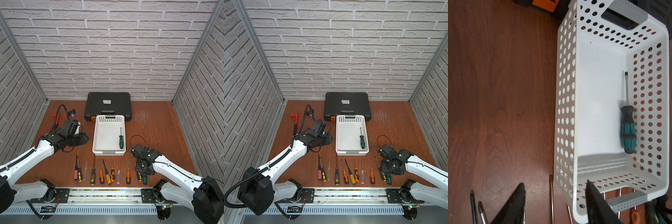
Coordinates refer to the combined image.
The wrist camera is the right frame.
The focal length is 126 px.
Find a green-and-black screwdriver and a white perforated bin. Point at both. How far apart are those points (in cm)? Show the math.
Green-and-black screwdriver: pixel (627, 129), depth ≈ 27.5 cm
White perforated bin: pixel (575, 116), depth ≈ 15.4 cm
Gap across the image ≈ 13.5 cm
Depth gap = 27.5 − 15.4 = 12.1 cm
Total distance = √(gap across the image² + depth gap²) = √(13.5² + 12.1²) = 18.1 cm
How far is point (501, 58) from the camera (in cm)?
20.2
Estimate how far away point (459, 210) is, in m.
0.174
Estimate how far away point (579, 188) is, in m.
0.211
